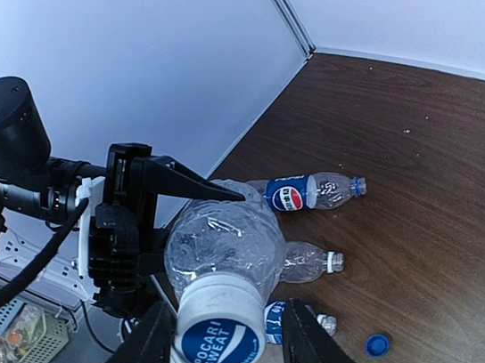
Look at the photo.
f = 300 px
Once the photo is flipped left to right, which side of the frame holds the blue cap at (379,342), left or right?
Left
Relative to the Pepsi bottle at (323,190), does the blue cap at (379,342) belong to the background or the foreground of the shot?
The foreground
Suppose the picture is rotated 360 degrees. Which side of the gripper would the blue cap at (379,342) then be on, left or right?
Right
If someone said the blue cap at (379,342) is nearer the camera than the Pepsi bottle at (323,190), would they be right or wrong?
Right
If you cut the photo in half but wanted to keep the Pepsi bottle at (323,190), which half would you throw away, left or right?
Left
